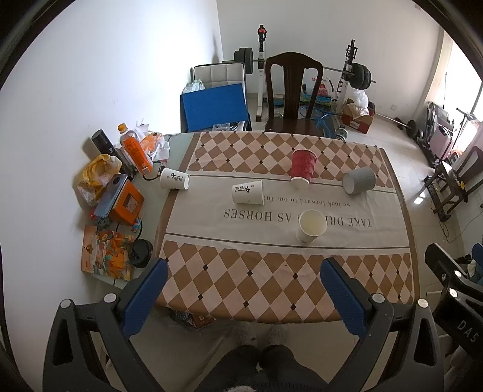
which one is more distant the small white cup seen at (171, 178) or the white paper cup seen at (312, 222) That's the small white cup.
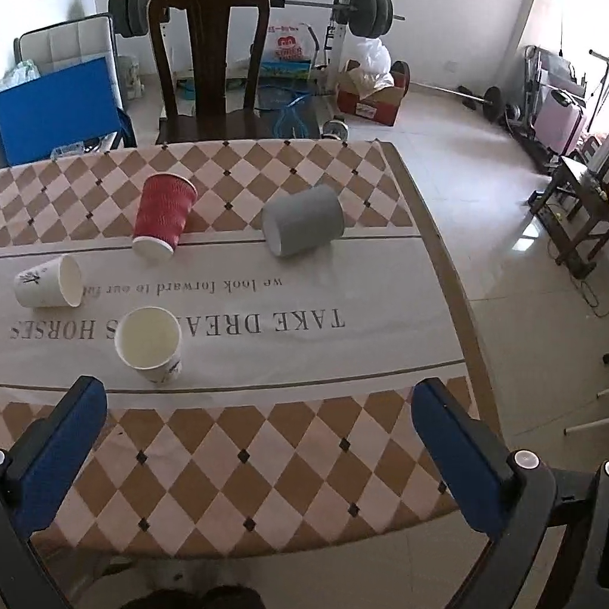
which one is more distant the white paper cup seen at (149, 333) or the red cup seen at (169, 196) That's the red cup.
